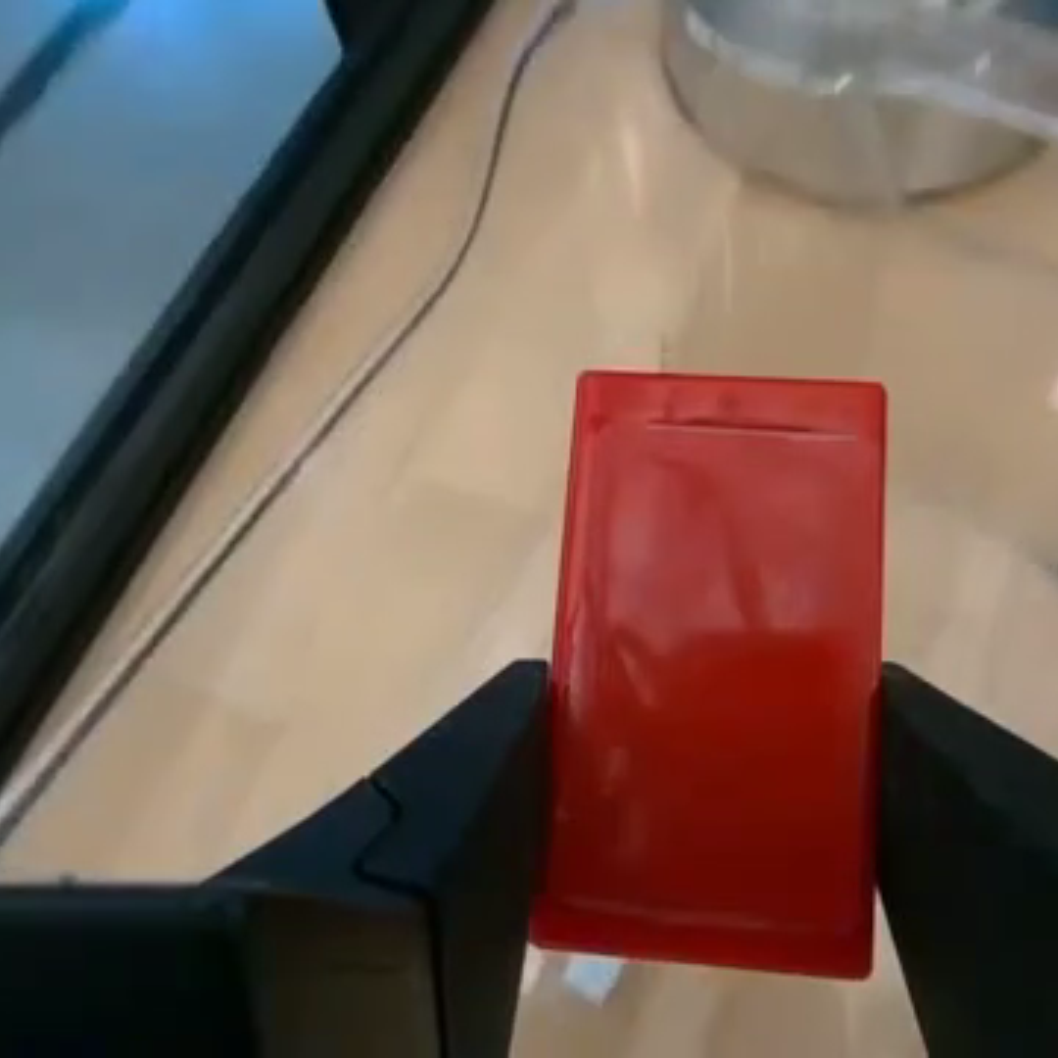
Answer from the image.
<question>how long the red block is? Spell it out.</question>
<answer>sixty-two millimetres</answer>
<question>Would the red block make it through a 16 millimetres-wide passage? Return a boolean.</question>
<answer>false</answer>
